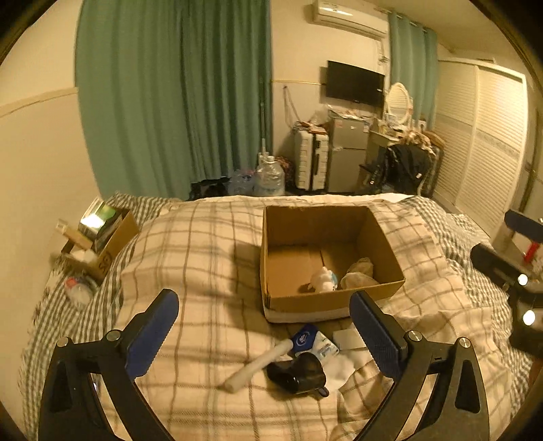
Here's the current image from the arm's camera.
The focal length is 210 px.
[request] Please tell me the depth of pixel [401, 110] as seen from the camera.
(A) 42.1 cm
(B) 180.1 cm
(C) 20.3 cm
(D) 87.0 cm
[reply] (B) 180.1 cm
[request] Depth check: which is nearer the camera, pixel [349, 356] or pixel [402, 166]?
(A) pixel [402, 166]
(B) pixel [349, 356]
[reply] (B) pixel [349, 356]
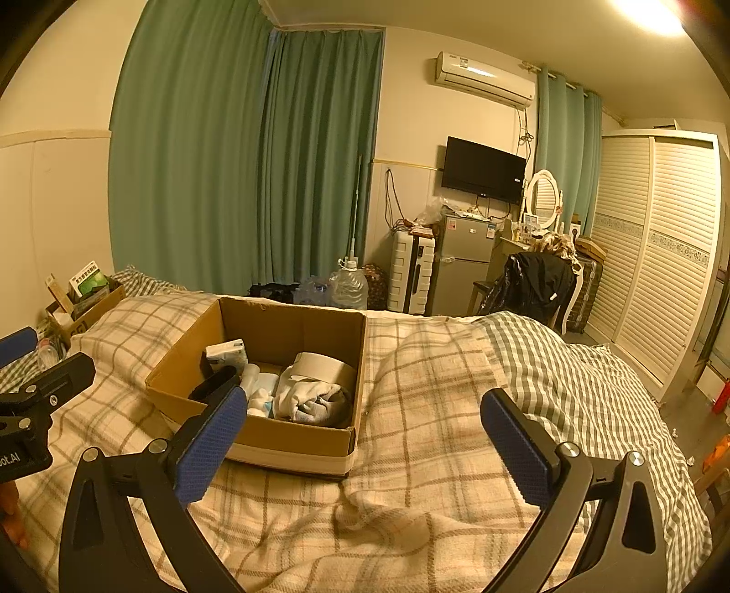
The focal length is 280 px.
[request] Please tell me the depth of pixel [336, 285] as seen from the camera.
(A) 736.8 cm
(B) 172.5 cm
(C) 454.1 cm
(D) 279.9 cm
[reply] (B) 172.5 cm
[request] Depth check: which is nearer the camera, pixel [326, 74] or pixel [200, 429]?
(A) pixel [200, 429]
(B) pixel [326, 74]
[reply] (A) pixel [200, 429]
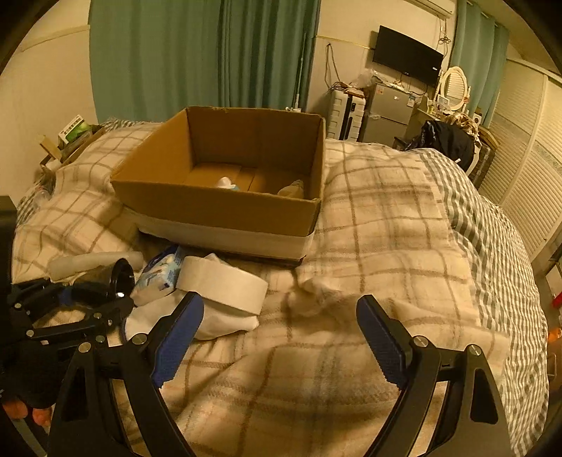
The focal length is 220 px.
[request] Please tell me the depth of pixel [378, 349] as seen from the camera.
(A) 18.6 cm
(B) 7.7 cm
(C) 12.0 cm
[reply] (B) 7.7 cm
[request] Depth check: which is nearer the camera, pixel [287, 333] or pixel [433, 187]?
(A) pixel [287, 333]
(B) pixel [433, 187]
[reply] (A) pixel [287, 333]
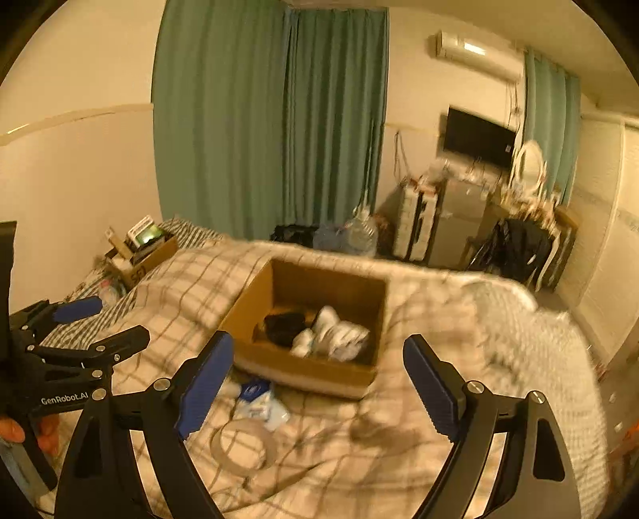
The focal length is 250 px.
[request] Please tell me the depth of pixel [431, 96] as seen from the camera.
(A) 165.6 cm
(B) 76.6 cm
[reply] (A) 165.6 cm
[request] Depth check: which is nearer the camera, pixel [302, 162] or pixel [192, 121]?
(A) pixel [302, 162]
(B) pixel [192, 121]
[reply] (B) pixel [192, 121]
